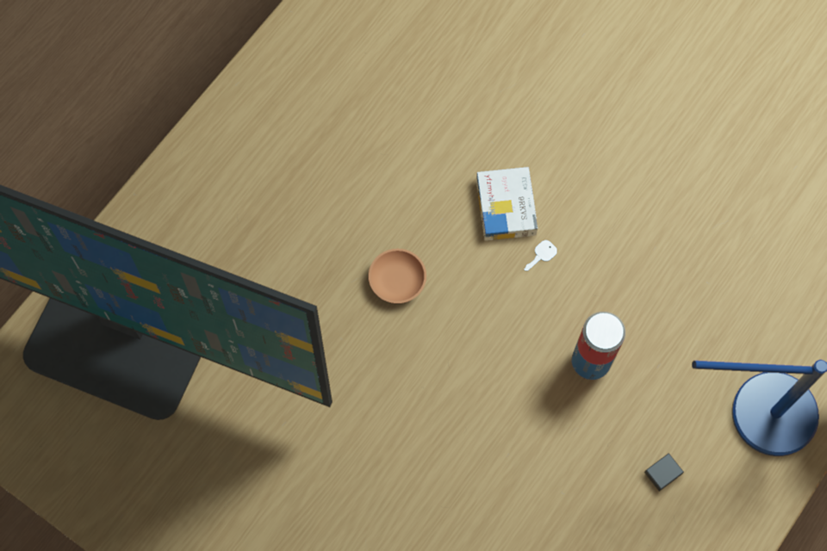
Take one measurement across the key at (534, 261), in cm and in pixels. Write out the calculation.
True size ~ 5.2 cm
Opposite edges: (525, 271), (551, 245)
Apparent size = sqrt((551 - 525)**2 + (271 - 245)**2) = 37 px
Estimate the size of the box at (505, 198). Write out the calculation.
True size ~ 9.6 cm
Opposite edges: (502, 170), (511, 237)
Apparent size = sqrt((511 - 502)**2 + (237 - 170)**2) = 68 px
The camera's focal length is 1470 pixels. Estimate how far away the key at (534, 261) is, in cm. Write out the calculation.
Depth = focal length * true size / apparent size = 1470 * 5.2 / 37 = 206.6 cm
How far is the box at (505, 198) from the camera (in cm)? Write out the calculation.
Depth = focal length * true size / apparent size = 1470 * 9.6 / 68 = 207.5 cm
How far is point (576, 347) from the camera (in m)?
1.885
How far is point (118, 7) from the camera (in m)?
2.859
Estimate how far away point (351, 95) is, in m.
2.073
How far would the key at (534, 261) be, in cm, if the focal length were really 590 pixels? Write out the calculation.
Depth = focal length * true size / apparent size = 590 * 5.2 / 37 = 82.9 cm
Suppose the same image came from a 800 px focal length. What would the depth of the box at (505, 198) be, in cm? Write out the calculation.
Depth = focal length * true size / apparent size = 800 * 9.6 / 68 = 112.9 cm
